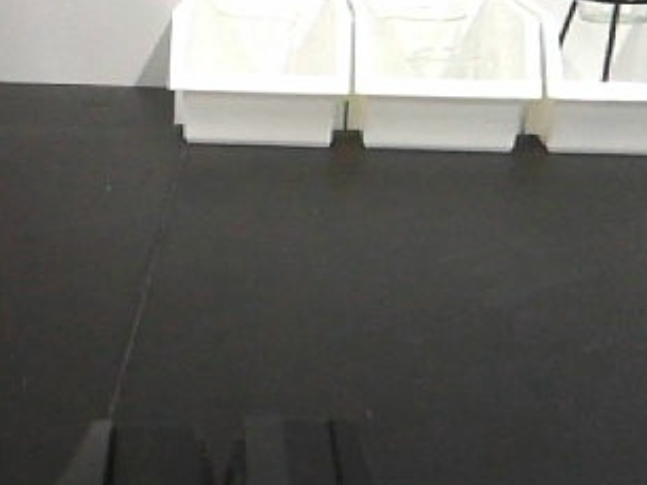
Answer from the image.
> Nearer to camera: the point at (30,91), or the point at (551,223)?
The point at (551,223)
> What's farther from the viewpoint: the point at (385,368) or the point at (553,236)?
The point at (553,236)
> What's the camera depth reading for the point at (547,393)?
Approx. 21 in
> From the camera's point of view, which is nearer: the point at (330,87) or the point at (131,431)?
The point at (131,431)
